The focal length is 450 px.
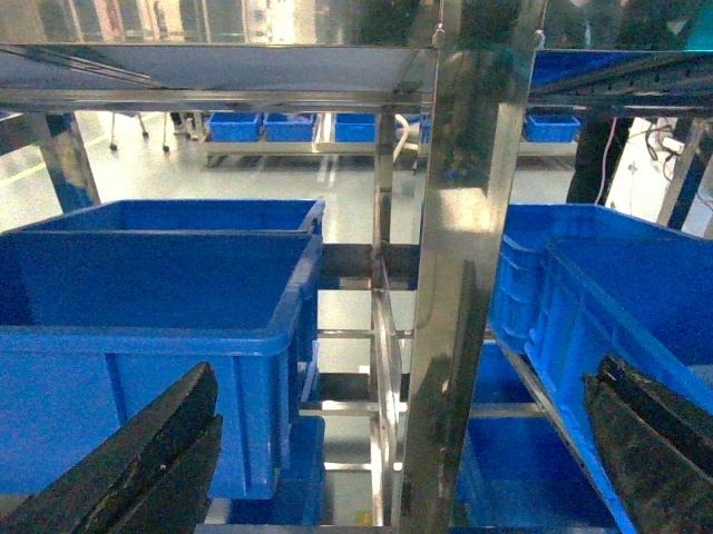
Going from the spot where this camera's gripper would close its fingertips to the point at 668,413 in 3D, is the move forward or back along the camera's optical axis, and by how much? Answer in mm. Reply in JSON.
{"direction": "back", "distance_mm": 22}

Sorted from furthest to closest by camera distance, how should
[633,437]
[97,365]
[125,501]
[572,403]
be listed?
[572,403], [97,365], [633,437], [125,501]

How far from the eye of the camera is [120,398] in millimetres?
362

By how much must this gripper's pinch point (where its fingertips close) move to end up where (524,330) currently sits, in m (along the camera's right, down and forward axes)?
(0.215, 0.053, 0.538)

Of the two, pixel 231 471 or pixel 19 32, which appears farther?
pixel 231 471

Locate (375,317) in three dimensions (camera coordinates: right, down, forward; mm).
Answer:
(17, 74, 827)

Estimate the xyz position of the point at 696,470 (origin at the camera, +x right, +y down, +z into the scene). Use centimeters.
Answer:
(5.5, 3.2, 7.4)

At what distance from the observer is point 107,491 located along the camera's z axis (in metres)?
0.064

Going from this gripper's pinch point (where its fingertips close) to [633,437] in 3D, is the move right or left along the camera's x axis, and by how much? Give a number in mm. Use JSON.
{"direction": "right", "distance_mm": 44}

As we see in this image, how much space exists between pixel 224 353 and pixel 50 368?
0.143 meters

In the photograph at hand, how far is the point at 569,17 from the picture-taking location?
16.7 cm

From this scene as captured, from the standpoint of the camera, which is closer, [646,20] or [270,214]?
[646,20]

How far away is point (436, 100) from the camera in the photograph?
174 millimetres

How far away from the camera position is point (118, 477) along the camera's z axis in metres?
0.067

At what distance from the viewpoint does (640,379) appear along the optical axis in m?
0.087

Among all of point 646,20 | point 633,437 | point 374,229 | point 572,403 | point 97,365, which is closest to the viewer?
point 633,437

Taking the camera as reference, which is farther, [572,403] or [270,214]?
[270,214]

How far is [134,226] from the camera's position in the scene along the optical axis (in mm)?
1027

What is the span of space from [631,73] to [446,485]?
1.266 feet

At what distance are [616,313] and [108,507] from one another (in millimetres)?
424

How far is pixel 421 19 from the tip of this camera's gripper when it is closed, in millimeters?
134

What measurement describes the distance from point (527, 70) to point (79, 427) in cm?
41.7

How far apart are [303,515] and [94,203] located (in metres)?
0.794

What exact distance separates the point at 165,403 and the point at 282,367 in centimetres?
31.5

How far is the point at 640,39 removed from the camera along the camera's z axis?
0.572 ft

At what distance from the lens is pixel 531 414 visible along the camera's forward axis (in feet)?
2.006

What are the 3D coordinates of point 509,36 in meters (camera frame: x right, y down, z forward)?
(0.052, -0.088, 0.162)
